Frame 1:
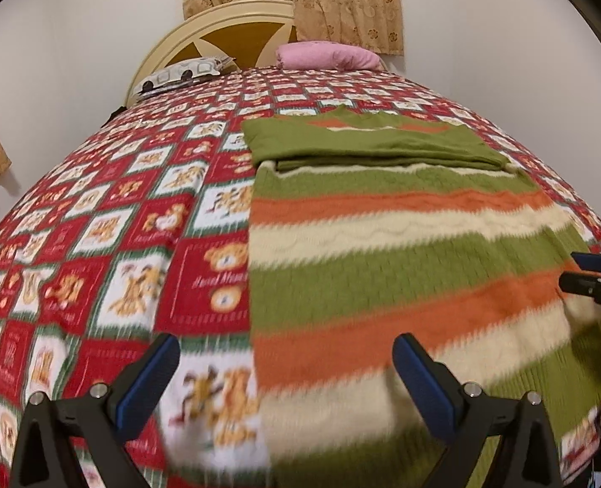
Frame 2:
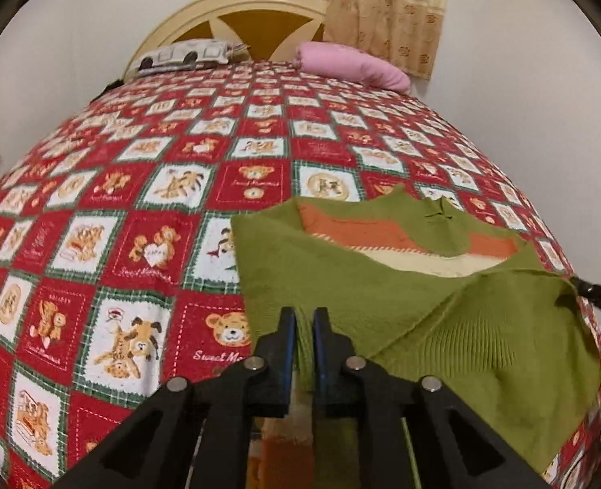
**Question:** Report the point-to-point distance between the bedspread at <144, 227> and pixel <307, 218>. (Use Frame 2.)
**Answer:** 16.1 centimetres

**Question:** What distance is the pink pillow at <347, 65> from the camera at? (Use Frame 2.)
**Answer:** 86.0 centimetres

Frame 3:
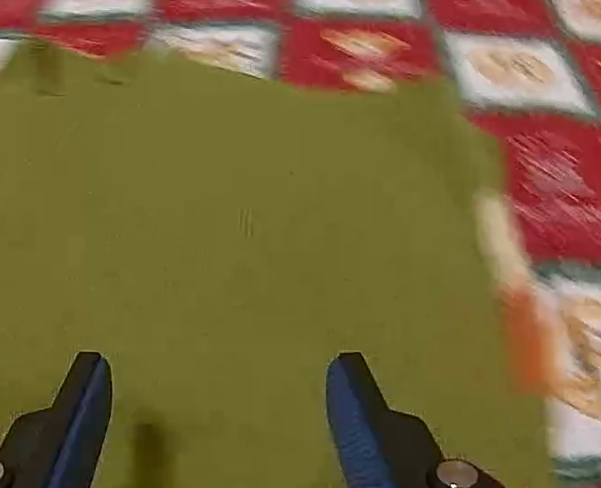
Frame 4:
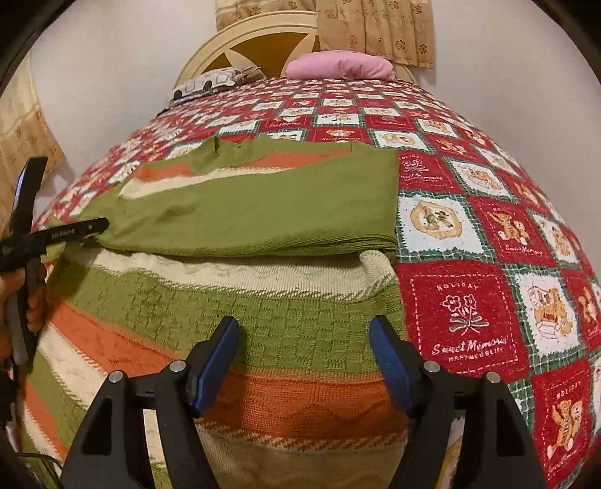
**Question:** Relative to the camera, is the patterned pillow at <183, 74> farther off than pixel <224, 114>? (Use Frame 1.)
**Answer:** yes

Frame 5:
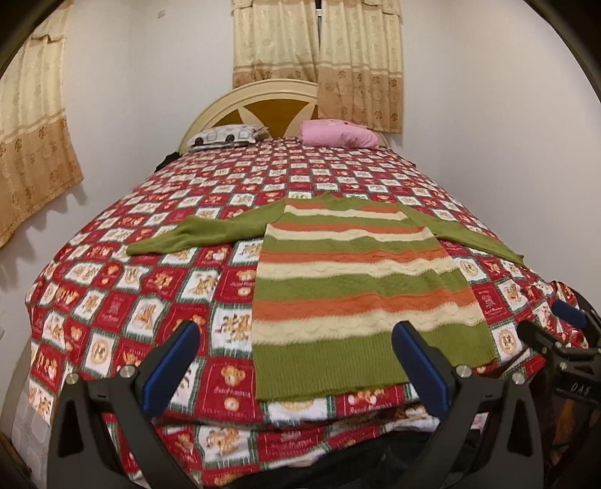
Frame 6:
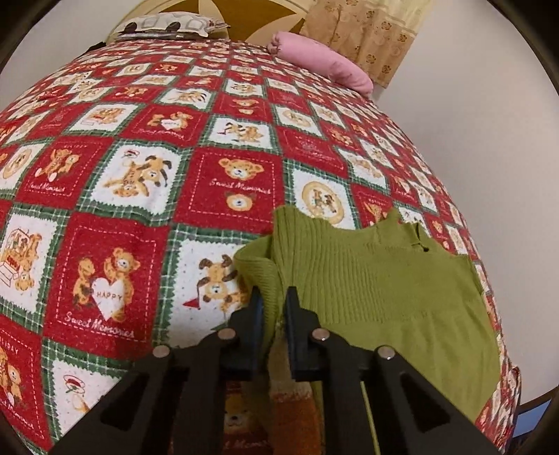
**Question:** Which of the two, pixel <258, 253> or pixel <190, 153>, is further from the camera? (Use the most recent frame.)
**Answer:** pixel <190, 153>

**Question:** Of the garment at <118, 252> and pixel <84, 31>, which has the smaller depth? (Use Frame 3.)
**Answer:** the garment at <118, 252>

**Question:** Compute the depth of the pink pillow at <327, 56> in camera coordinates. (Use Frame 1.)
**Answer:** 105.2 centimetres

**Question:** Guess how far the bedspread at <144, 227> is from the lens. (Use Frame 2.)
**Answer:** 21.1 centimetres

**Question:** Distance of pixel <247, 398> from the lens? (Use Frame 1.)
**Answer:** 11.9 centimetres

